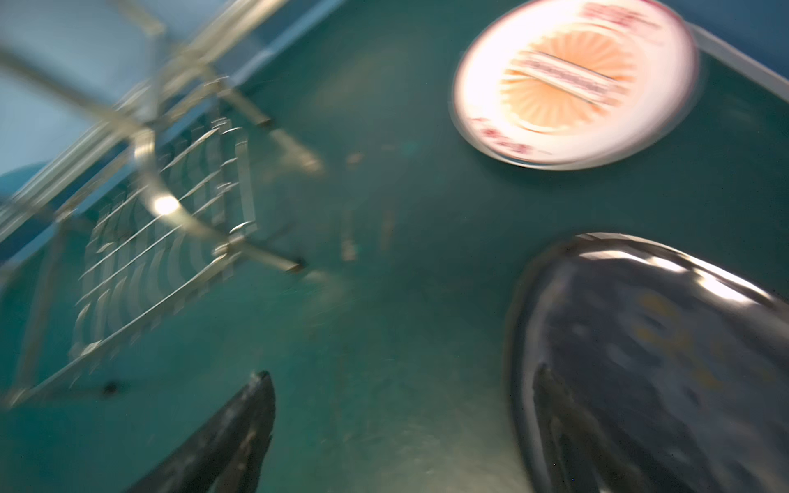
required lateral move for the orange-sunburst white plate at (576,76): Right.
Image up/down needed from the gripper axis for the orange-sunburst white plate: Up.
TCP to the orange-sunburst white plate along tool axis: 0.220 meters.
